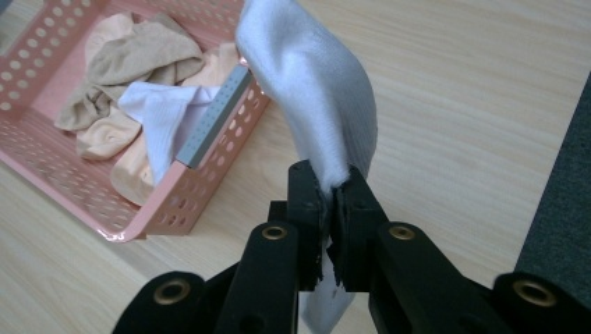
Query: Can you tell how far the point at 471,241 is from the camera, in cm?
Result: 22.5 cm.
Query: What distance is the point at 154,149 from the camera at, in cm?
Result: 23.6 cm.
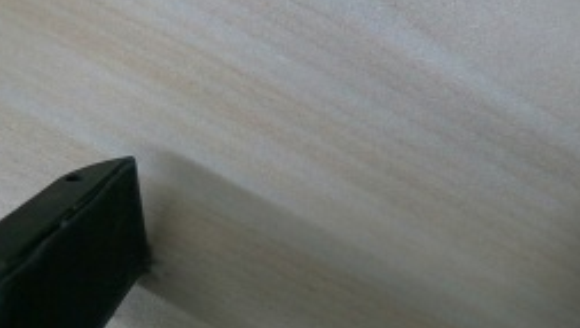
Query: Can you tell how far the point at 379,223 is from the camera, in cm?
Result: 9.7 cm.
Query: What distance is the point at 427,219 from the camera at, in cm?
Result: 9.6 cm.
